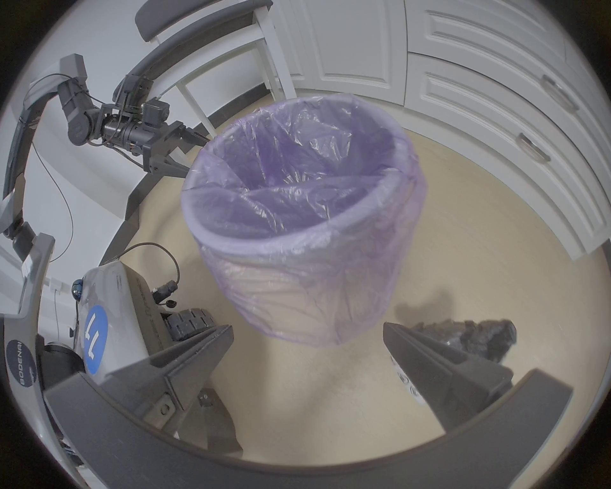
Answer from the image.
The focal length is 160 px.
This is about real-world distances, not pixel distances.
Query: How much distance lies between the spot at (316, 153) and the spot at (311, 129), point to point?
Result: 3.6 cm
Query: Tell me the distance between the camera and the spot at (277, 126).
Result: 21.1 cm
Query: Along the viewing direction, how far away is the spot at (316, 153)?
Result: 22.0 cm
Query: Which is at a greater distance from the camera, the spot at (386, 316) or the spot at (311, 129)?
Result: the spot at (386, 316)
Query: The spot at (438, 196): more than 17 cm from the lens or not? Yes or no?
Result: yes
